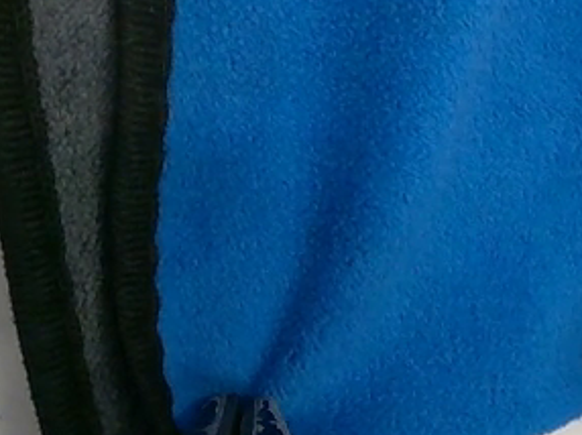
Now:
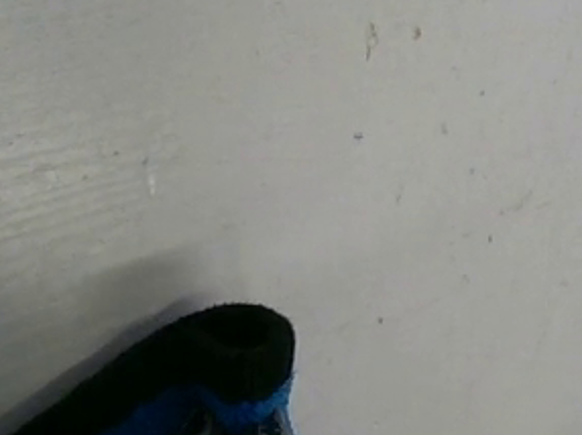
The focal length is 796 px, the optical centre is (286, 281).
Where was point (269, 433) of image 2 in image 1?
on the gripper
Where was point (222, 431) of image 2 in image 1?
on the gripper
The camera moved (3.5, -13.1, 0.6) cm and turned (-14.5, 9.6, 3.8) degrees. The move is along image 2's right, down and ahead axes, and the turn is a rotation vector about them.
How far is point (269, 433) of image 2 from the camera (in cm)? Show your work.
In image 1: it moves with the camera, so can't triangulate
Depth ≈ 12.4 cm
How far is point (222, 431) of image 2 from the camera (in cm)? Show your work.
In image 1: it moves with the camera, so can't triangulate
Depth ≈ 12.7 cm
